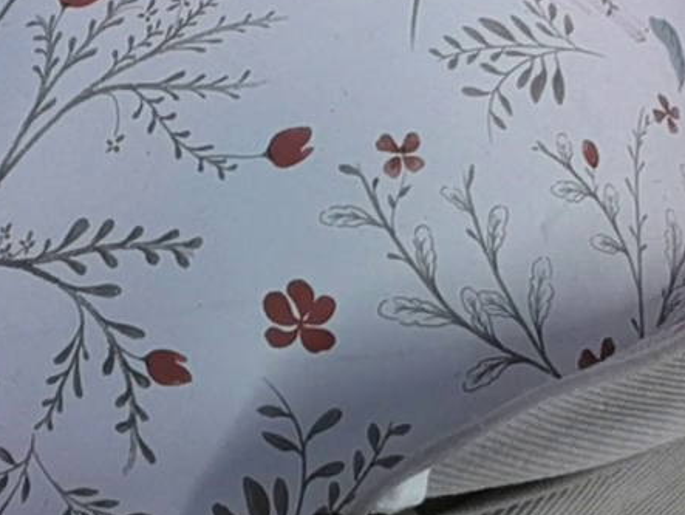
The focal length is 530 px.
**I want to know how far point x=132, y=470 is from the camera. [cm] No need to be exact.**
10 cm

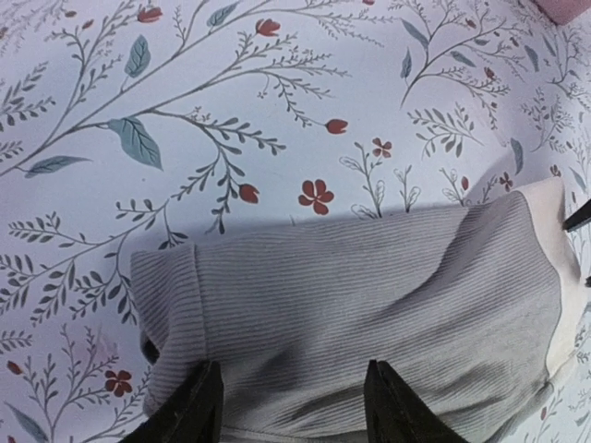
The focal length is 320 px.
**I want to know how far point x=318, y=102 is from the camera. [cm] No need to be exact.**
16 cm

